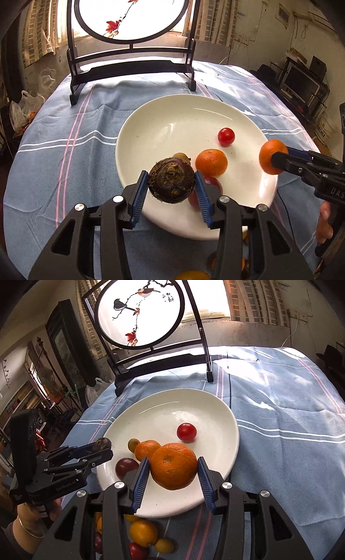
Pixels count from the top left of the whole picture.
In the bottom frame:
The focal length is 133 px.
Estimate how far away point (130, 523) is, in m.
0.151
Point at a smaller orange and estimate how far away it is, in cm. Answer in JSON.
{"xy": [146, 449], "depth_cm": 19.3}
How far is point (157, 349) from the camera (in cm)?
37.4
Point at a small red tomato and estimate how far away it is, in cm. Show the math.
Location: (186, 431)
Opposite edges: (178, 426), (195, 438)
Span in pixels = √((195 − 178)² + (438 − 426)²) = 21 px
Actual span ≈ 3.3 cm
Depth = focal length × actual span ÷ span in pixels = 133 × 3.3 ÷ 21 = 20.9 cm
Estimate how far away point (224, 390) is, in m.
0.292
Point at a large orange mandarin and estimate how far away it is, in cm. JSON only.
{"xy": [173, 466], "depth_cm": 10.7}
